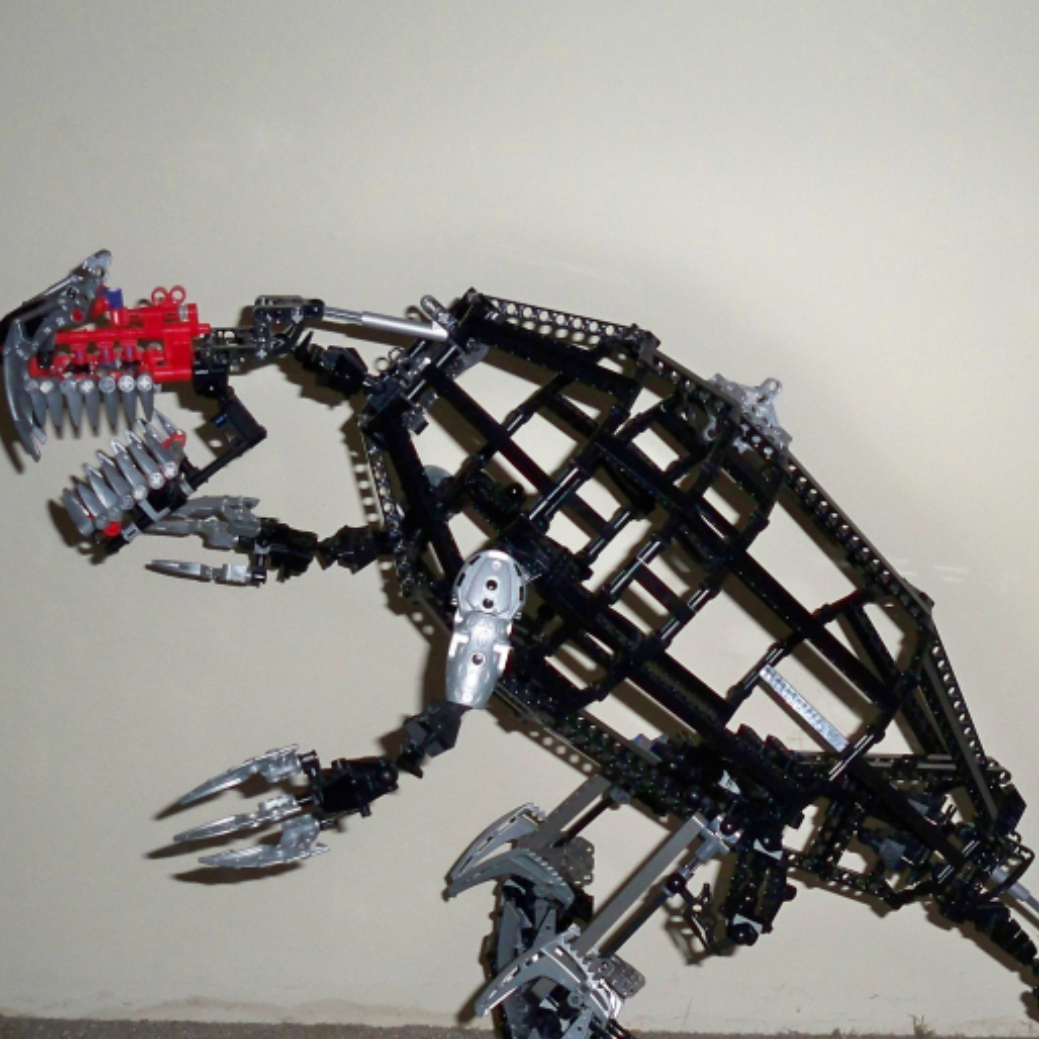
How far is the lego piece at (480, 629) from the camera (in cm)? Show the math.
Edges: (496, 549), (472, 709)
Actual span ≈ 6.9 cm
Span in the image = √((496 − 472)² + (709 − 549)²) = 162 px
Focal length ≈ 2090 px
Depth = focal length × actual span ÷ span in the image = 2090 × 6.9 ÷ 162 = 89.0 cm
